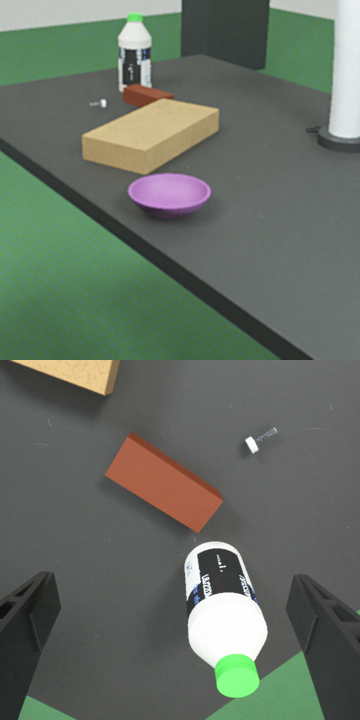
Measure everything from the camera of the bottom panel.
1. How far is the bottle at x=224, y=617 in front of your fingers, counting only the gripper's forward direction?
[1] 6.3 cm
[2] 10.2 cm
[2]
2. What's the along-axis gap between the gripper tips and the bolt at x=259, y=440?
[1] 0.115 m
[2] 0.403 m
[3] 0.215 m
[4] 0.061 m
[3]
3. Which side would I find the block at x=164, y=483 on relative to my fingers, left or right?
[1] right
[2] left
[2]
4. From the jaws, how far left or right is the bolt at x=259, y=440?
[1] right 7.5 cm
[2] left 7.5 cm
[1]
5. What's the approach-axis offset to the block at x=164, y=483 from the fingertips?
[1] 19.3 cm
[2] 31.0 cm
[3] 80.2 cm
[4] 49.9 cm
[1]
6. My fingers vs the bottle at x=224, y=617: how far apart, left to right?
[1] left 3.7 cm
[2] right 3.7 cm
[2]
